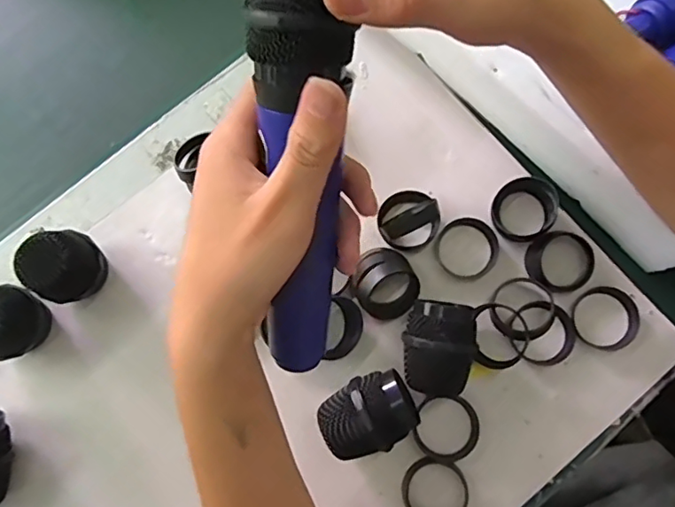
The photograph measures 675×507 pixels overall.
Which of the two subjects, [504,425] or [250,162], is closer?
[250,162]

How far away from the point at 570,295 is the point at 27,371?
1.265 feet

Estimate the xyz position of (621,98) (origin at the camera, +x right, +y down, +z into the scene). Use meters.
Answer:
(0.143, -0.078, 0.280)

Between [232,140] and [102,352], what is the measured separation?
225mm

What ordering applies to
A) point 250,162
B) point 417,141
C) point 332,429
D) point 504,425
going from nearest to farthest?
point 250,162
point 332,429
point 504,425
point 417,141

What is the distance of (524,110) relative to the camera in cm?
37.2

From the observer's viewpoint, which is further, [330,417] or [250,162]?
[330,417]

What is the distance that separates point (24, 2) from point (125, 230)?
23.8 centimetres

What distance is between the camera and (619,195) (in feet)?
1.21

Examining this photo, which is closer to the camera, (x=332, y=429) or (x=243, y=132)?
(x=243, y=132)

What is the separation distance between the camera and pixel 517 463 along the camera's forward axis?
379mm

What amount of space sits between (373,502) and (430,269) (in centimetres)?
16.4

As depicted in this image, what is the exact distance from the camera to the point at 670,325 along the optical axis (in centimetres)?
39.1

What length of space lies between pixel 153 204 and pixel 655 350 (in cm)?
37.8

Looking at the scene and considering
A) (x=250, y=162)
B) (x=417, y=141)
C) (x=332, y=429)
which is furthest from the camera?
(x=417, y=141)

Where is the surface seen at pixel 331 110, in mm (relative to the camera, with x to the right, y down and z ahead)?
(-2, -54, 208)

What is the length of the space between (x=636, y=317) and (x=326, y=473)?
240mm

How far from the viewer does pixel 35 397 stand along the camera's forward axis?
15.26 inches

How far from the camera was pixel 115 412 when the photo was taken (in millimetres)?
388

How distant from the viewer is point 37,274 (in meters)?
0.35

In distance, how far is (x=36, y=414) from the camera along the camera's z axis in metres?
0.39

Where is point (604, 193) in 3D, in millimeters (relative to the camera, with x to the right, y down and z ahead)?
(181, -41, 376)

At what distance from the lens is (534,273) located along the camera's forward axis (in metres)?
0.39
